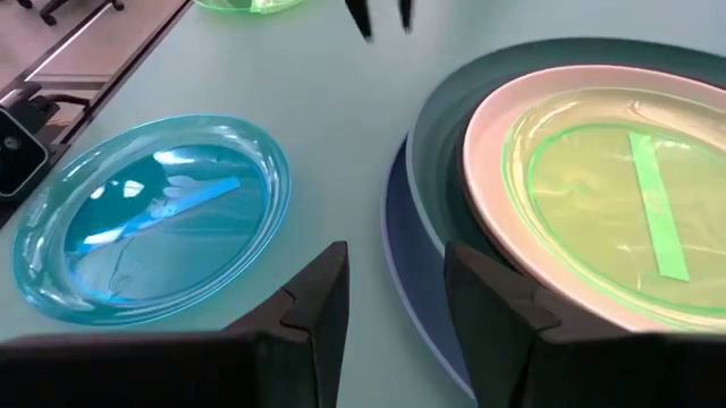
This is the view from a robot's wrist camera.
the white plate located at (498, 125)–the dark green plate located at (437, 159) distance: 44 millimeters.
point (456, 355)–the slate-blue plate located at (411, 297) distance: 31 millimeters.
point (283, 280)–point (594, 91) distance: 221 millimeters.
